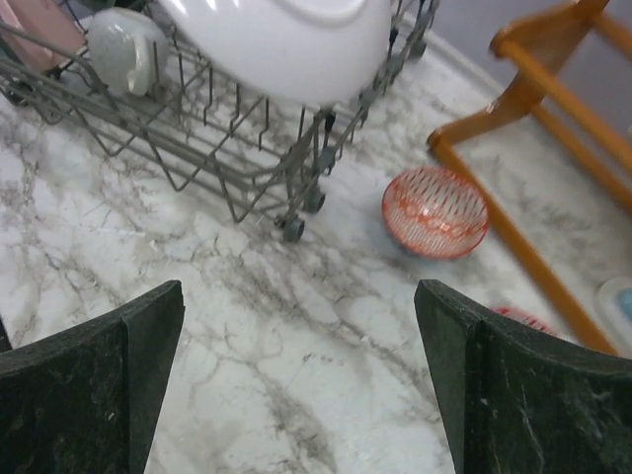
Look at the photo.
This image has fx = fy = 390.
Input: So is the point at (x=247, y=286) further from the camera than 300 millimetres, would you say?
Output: yes
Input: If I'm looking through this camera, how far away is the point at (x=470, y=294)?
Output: 445 millimetres
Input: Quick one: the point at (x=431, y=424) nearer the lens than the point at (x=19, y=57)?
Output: yes
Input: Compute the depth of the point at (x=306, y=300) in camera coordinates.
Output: 440 millimetres
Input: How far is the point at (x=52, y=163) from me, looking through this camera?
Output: 527 millimetres
